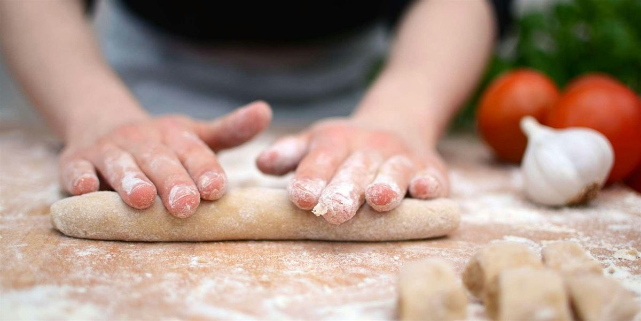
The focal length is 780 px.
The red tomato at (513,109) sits 639 millimeters from the camera.
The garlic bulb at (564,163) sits 524 millimeters from the camera.
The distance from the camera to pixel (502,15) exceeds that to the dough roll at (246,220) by 263 millimeters.
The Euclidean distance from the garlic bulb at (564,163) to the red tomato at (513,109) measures 124 millimeters.
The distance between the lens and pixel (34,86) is 623 millimeters.
